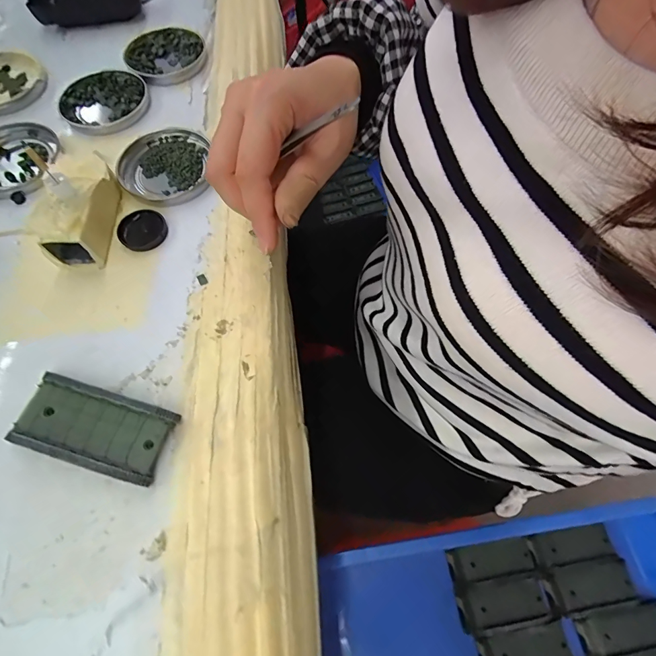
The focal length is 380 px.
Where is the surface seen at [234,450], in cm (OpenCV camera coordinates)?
(-5.5, 7.2, 22.3)

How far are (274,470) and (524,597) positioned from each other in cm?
39.9

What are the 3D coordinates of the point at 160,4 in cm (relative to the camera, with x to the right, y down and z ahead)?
(-19.4, -37.3, 43.8)

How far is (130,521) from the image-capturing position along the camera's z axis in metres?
0.215

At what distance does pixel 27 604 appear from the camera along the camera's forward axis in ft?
0.654

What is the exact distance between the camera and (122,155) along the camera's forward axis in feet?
1.048

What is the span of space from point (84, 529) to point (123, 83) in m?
0.379

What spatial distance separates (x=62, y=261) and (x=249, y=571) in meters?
0.249

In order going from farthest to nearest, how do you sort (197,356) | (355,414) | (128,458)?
(355,414)
(197,356)
(128,458)

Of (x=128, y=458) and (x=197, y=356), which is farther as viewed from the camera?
(x=197, y=356)

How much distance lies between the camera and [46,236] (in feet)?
0.845

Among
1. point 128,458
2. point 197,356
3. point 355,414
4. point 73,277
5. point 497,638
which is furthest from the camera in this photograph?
point 355,414

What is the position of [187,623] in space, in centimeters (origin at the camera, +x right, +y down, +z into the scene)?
(-7.1, 15.0, 19.3)

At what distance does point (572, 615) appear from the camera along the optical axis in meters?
0.425

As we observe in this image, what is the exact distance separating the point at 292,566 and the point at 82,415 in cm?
15.1

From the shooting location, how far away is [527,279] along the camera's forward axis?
0.152 metres

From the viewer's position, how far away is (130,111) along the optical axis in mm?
353

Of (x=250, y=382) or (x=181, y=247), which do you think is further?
(x=181, y=247)

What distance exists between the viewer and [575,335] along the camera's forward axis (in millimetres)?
141

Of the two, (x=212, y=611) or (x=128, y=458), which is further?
(x=128, y=458)

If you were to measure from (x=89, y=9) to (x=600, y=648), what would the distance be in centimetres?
88.4

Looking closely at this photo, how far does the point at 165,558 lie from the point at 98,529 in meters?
0.044

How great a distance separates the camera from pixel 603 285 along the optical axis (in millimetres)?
131
